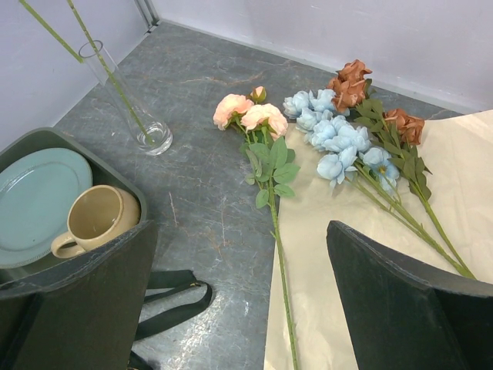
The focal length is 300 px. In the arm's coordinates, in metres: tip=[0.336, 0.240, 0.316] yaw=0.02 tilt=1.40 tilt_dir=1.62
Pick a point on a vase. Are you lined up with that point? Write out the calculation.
Vase: at (152, 135)
Where the gripper would land if lowered vertically: (280, 312)
Offset right in the image: about -0.209 m
Offset up in the image: about 0.297 m
Image right, in the arm's axes = (cos(yaw), sin(yaw)) = (cos(0.02), sin(0.02)) = (1.000, 0.020)
Image up, in the arm's axes = (-sin(yaw), cos(yaw)) = (-0.020, 1.000)
Move = offset right * image right + offset up * image up = -0.209 * (1.000, 0.020) + 0.297 * (-0.020, 1.000) = (-0.215, 0.293) m
Target = tip + move = (0.336, 0.240) + (-0.215, 0.293) = (0.121, 0.533) m
Length of the move = sqrt((-0.215)^2 + 0.293^2) = 0.363 m
Lined up (within 0.02 m)? 0.363 >= 0.02, so no
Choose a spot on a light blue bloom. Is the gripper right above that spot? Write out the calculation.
Light blue bloom: at (375, 158)
Where the gripper would land if lowered vertically: (280, 312)
Offset right in the image: about 0.155 m
Offset up in the image: about 0.198 m
Image right, in the arm's axes = (cos(yaw), sin(yaw)) = (cos(0.02), sin(0.02)) = (1.000, 0.020)
Image up, in the arm's axes = (-sin(yaw), cos(yaw)) = (-0.020, 1.000)
Move = offset right * image right + offset up * image up = 0.155 * (1.000, 0.020) + 0.198 * (-0.020, 1.000) = (0.151, 0.201) m
Target = tip + move = (0.336, 0.240) + (0.151, 0.201) = (0.487, 0.441) m
Length of the move = sqrt(0.151^2 + 0.201^2) = 0.251 m
Lined up (within 0.02 m)? 0.251 >= 0.02, so no
